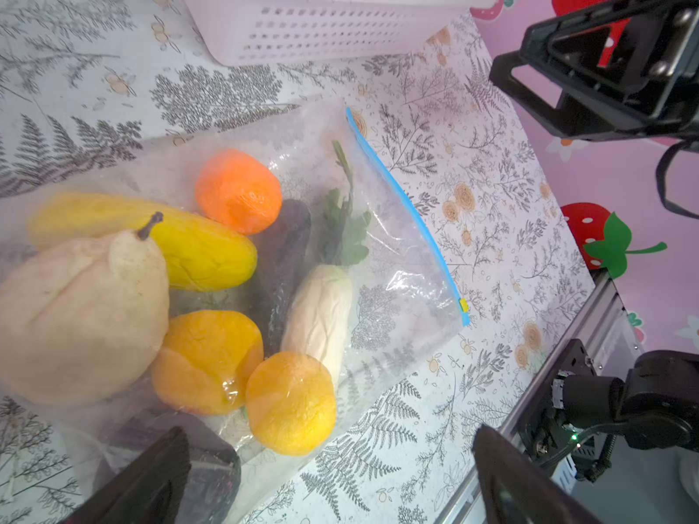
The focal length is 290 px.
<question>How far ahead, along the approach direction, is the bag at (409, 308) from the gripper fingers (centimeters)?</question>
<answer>20.4</answer>
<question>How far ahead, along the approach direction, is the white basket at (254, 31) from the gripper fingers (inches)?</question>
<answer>8.7</answer>
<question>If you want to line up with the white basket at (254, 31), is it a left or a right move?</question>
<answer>left</answer>
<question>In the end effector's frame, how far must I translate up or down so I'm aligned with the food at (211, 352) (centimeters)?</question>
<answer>down 2.2</answer>
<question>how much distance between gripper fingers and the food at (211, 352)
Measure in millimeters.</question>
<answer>99</answer>
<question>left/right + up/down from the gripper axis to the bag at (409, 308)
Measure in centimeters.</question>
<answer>right 8.4, then down 8.4</answer>
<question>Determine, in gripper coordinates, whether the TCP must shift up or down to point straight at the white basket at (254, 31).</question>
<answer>up</answer>
